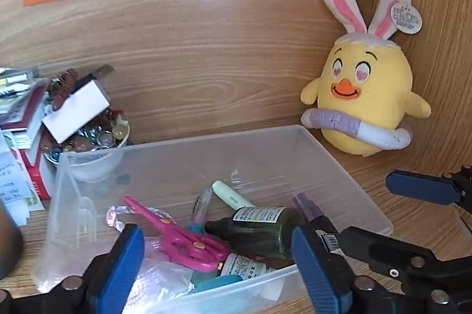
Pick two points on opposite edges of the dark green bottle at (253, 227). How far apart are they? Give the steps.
Actual span ≈ 3.9 cm
Opposite edges: (251, 255), (256, 206)
Span in the image = √((256 - 251)² + (255 - 206)²) = 49 px
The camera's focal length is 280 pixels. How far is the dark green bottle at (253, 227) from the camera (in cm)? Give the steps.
Distance = focal length · actual span / span in the image = 280 · 3.9 / 49 = 22.3 cm
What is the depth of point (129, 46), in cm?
31.0
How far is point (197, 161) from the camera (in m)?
0.29
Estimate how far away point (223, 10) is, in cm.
32.1
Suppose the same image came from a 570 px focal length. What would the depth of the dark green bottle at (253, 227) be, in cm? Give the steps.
Distance = focal length · actual span / span in the image = 570 · 3.9 / 49 = 45.4 cm
